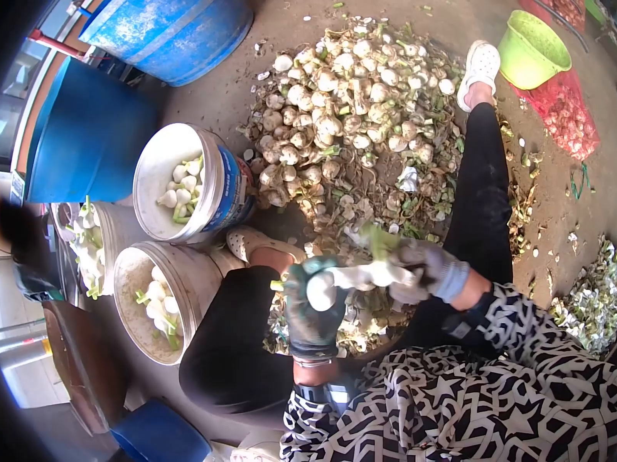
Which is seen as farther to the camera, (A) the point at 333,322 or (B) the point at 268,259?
(B) the point at 268,259

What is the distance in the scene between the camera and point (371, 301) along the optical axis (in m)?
0.568

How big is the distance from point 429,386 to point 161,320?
0.608 m

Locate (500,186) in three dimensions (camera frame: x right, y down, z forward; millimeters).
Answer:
(391, -92, 365)

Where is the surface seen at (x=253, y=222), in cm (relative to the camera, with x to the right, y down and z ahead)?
(-17.4, -2.6, 73.4)

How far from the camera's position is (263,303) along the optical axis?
534 mm

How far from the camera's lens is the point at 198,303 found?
462 mm

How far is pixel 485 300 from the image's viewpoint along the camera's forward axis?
0.261 meters

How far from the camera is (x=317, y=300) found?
0.980ft

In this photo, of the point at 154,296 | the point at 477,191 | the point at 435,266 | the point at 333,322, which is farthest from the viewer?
the point at 154,296

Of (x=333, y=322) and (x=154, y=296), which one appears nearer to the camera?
(x=333, y=322)

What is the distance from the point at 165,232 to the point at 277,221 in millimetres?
333

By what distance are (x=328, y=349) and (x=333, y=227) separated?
1.316 ft

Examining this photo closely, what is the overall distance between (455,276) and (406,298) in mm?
81

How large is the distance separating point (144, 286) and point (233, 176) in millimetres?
443

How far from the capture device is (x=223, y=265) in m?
0.644

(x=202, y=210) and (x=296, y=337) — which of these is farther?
(x=202, y=210)

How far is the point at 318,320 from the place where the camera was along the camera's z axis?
12.09 inches

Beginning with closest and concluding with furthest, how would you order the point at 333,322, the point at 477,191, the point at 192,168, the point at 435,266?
the point at 435,266 → the point at 333,322 → the point at 477,191 → the point at 192,168

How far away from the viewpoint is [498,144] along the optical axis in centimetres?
41.6

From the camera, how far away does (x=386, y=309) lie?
589 mm

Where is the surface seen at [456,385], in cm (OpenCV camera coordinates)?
(16.5, 18.3, 19.1)

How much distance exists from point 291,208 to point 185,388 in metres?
0.553
